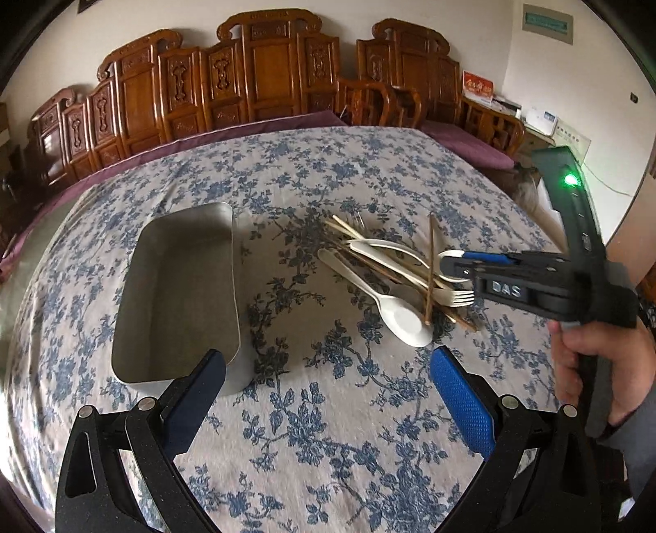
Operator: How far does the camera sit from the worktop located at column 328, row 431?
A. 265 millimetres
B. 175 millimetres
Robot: B
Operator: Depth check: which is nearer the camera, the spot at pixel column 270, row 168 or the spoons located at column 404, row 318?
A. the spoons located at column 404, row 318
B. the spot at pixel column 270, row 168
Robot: A
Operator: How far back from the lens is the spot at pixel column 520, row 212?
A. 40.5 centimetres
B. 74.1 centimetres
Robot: A
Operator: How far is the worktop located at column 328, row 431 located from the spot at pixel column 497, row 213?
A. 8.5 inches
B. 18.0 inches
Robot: B
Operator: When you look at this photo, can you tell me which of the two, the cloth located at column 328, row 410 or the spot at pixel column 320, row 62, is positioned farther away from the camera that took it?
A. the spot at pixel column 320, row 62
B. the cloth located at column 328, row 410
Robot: A
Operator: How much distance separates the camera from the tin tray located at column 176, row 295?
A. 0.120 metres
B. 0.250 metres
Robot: B
